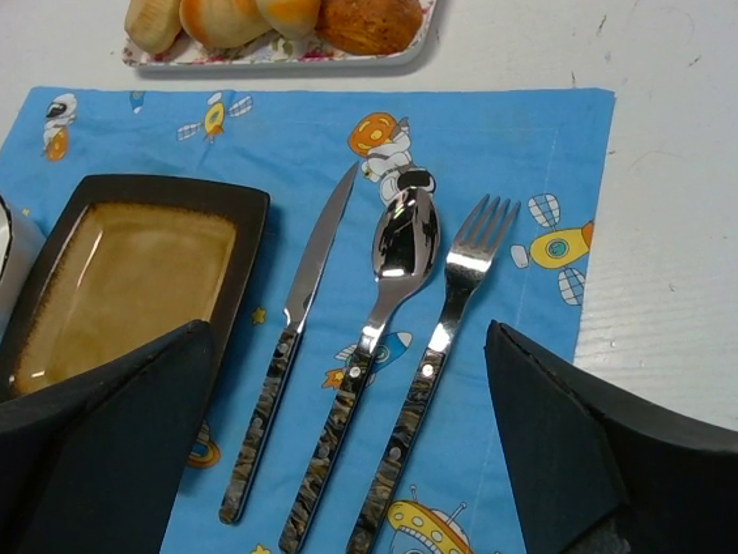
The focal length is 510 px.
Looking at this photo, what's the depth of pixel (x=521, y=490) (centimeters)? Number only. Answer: 11.9
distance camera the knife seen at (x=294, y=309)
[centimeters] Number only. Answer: 32.3
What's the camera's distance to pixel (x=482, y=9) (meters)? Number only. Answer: 0.354
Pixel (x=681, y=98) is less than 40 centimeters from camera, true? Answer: yes
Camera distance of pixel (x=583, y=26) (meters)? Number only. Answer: 0.321
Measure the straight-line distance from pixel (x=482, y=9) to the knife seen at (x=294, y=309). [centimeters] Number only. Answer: 24.4
